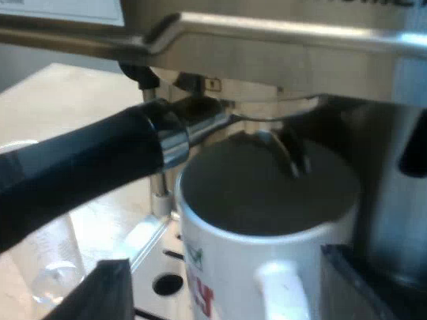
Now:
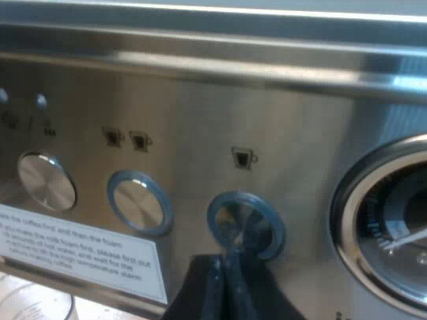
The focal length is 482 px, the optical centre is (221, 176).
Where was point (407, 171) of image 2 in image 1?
out of view
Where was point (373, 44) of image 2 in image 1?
out of view
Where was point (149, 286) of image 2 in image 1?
[103, 3]
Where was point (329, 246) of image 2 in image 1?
out of view
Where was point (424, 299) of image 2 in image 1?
out of view
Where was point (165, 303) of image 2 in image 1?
[121, 24]
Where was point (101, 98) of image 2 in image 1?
out of view
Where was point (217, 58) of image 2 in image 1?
out of view
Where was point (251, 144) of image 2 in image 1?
out of view
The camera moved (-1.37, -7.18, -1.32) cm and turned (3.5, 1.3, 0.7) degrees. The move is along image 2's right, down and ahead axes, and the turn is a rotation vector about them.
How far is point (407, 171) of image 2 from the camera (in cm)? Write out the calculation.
In image 1: out of view, so can't triangulate
Estimated depth ≈ 9.6 cm
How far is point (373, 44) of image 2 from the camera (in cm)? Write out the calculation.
In image 1: out of view, so can't triangulate
Estimated depth ≈ 8.6 cm
